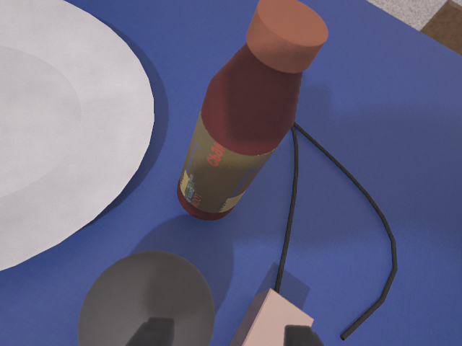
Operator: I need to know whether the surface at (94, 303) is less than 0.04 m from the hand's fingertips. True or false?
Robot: false
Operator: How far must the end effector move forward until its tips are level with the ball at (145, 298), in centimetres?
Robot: 4.2
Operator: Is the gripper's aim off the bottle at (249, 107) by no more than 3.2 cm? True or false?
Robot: false
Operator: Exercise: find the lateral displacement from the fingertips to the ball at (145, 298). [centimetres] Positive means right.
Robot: -3.7
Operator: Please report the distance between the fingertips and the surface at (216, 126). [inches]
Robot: 3.6
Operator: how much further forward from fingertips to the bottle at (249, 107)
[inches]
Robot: 2.2
